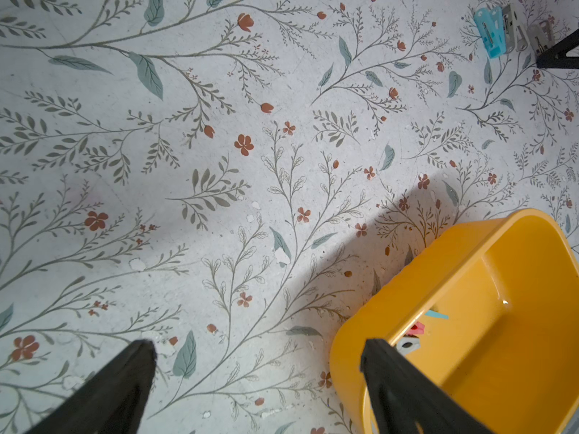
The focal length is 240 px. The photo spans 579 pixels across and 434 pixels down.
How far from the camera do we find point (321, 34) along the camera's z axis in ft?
0.830

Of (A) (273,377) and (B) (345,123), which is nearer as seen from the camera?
(A) (273,377)

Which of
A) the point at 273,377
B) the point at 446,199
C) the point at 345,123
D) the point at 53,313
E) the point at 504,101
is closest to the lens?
the point at 53,313

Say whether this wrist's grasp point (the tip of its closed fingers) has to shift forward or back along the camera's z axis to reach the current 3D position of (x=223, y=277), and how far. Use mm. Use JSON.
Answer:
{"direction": "forward", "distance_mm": 109}

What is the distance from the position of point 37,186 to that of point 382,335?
274mm

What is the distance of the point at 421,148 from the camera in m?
0.289

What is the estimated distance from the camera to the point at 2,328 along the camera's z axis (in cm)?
15.1

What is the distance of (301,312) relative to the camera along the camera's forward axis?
0.227 meters

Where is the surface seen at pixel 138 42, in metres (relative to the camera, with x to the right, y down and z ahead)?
(-0.125, -0.135, 0.190)

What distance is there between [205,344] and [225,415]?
57 mm

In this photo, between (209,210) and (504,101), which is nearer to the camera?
(209,210)

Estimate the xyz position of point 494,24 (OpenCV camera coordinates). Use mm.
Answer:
(261, -232, 332)

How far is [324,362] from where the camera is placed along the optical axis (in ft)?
0.760

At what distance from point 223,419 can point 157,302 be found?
0.106m

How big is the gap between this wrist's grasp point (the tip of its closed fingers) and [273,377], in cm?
14.4

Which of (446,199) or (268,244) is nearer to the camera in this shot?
(268,244)

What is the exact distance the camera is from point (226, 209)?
0.209 m

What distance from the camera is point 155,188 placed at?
0.190 meters

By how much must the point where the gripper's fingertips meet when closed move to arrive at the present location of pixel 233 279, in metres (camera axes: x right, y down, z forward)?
(-0.041, 0.001, 0.112)

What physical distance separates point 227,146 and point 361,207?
145 mm

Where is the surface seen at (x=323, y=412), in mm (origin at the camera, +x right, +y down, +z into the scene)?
(31, 169, 229)

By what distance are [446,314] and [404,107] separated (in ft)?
0.719

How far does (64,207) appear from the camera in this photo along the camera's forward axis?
16.7 centimetres

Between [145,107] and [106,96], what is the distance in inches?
1.13

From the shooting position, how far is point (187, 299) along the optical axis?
194mm

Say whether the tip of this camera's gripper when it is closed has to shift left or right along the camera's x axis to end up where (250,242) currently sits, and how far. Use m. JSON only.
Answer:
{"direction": "left", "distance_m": 0.028}

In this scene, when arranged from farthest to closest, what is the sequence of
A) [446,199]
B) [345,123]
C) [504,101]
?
[504,101]
[446,199]
[345,123]
